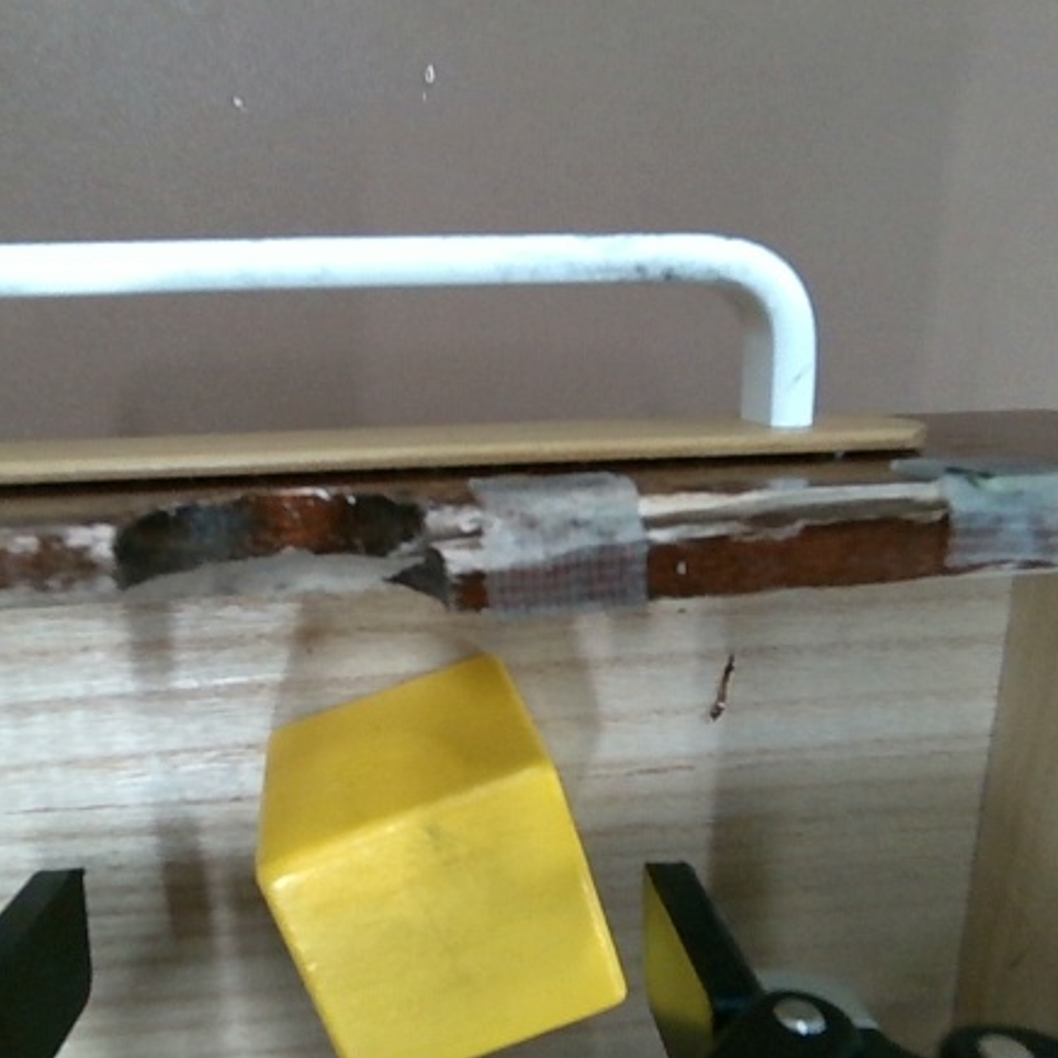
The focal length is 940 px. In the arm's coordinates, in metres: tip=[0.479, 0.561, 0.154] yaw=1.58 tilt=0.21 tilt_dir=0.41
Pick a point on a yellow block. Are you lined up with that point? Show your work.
Yellow block: at (419, 862)
Spot straight below the gripper: (367, 881)
Gap right in the image ~ 0.008 m
Gap up in the image ~ 0.017 m
Image right, in the arm's axes = (cos(yaw), sin(yaw)) = (cos(1.58), sin(1.58)) = (-0.009, 1.000)
Image up, in the arm's axes = (-sin(yaw), cos(yaw)) = (-1.000, -0.009)
Move = gap right * image right + gap up * image up = 0.008 * (-0.009, 1.000) + 0.017 * (-1.000, -0.009) = (-0.017, 0.008) m
New position = tip + move = (0.479, 0.561) + (-0.017, 0.008) = (0.462, 0.569) m
Distance to move = sqrt((-0.017)**2 + 0.008**2) = 0.019 m
Lined up (within 0.02 m)? 0.019 < 0.02, so yes
